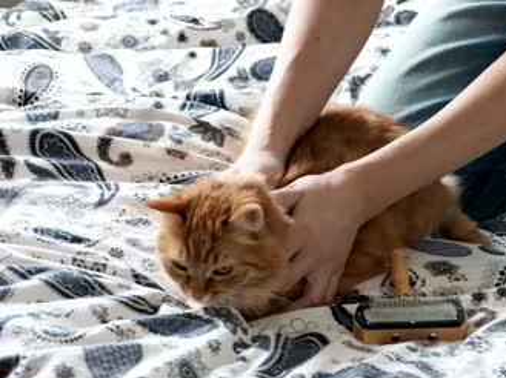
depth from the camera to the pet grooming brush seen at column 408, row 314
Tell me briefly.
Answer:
Roughly 1.57 m.
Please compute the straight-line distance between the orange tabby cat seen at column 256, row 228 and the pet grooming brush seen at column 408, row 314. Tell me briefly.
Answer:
Just about 0.17 m.
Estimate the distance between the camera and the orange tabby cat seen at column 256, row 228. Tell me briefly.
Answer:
Estimated at 1.59 m.
